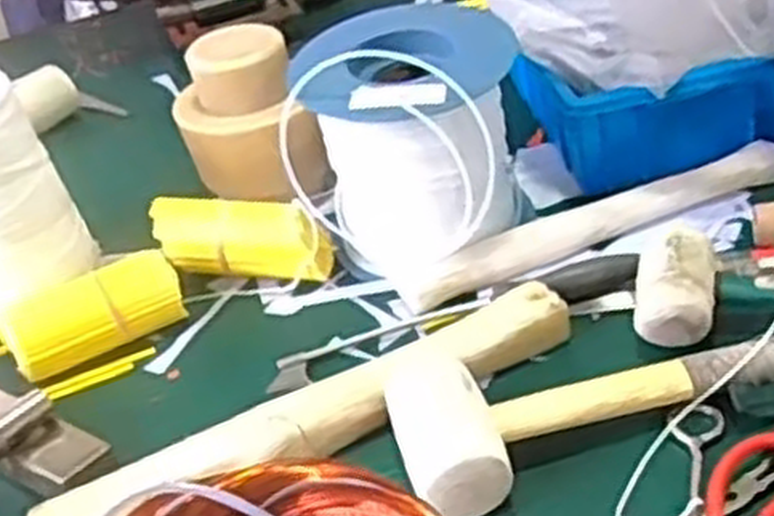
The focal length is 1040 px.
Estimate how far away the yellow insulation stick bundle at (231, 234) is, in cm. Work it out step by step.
Edges: (152, 233), (333, 245)
True span ≈ 13.1 cm
Apparent span = √((333 − 152)² + (245 − 233)²) = 181 px
Depth = focal length × true span ÷ apparent span = 1040 × 13.1 ÷ 181 = 75.3 cm
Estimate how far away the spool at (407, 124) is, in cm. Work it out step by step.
Edges: (395, 4), (395, 273)
True span ≈ 18.6 cm
Apparent span = 273 − 4 = 269 px
Depth = focal length × true span ÷ apparent span = 1040 × 18.6 ÷ 269 = 71.9 cm
